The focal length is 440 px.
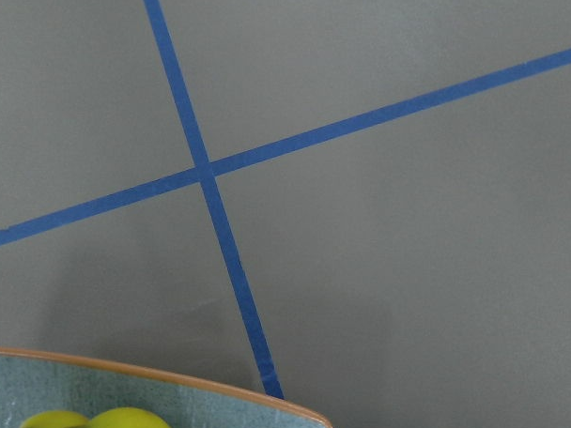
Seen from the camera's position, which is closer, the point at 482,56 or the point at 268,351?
the point at 268,351

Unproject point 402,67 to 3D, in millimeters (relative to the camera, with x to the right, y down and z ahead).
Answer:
(81, -101, 301)

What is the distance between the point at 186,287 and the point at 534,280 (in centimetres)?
22.8

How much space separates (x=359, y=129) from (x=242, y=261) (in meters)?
0.119

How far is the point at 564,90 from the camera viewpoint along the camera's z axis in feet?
0.984

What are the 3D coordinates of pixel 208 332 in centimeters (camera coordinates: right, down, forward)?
(-5.0, 7.6, 28.0)

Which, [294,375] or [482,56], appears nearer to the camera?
[294,375]

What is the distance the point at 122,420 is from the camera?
0.634 ft

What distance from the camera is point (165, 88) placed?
0.299 meters

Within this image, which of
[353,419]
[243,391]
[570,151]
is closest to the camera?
[243,391]

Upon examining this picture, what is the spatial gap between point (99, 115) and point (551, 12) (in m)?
0.323

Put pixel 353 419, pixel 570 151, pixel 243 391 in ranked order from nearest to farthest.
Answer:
pixel 243 391 → pixel 353 419 → pixel 570 151

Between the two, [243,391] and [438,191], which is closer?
[243,391]

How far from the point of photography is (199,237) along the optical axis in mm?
287

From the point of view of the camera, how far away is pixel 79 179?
291mm

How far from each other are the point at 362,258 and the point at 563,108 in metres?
0.174

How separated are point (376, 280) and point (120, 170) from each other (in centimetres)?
18.4

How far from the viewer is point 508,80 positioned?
0.301 metres

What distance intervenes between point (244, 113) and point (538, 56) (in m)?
0.208

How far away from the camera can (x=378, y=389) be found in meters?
0.276

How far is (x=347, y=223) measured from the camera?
289 mm

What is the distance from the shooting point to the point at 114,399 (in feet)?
0.741

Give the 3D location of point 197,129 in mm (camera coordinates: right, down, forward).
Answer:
(-59, -57, 295)
